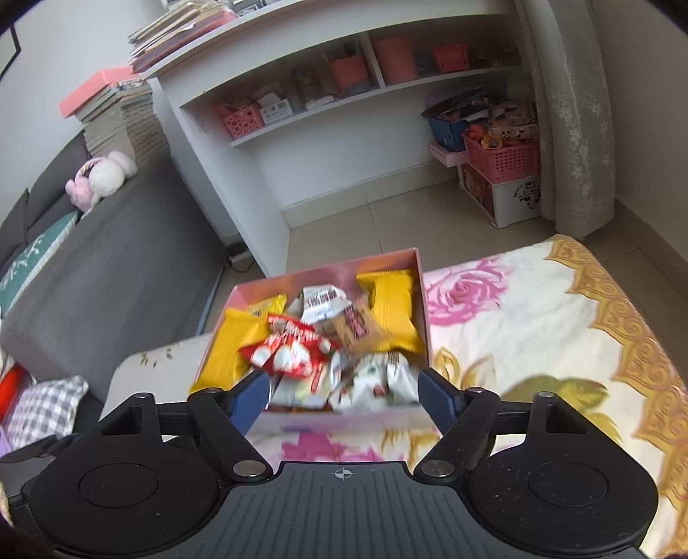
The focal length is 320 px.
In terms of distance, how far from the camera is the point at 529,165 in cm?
71.7

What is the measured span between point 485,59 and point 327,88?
1.667ft

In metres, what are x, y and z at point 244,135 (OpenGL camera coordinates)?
(-0.300, 0.489, -0.845)

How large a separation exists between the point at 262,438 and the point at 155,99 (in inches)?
44.04

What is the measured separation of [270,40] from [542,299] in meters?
0.675

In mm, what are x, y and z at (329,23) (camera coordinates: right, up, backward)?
(-31, 563, -481)

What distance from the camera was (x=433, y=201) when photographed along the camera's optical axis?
1090 mm

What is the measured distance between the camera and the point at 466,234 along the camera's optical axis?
915 millimetres

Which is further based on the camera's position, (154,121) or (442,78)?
(154,121)

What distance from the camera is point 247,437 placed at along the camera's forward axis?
0.990ft

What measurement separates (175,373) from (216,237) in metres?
0.829

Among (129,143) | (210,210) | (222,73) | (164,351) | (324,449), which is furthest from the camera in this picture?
(210,210)

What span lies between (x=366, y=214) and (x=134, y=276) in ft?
2.674

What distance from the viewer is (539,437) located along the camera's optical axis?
6.0 centimetres

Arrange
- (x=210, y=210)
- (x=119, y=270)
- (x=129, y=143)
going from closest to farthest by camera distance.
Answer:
(x=119, y=270), (x=129, y=143), (x=210, y=210)

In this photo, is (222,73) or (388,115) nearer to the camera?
(222,73)

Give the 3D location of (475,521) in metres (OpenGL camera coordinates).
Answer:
(0.022, -0.037, -0.041)

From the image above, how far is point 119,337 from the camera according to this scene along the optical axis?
0.583 meters

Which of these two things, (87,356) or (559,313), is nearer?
(559,313)

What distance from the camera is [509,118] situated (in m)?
0.656

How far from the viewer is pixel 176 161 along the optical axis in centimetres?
94.9

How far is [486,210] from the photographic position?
937mm

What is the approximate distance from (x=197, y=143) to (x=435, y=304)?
2.125ft
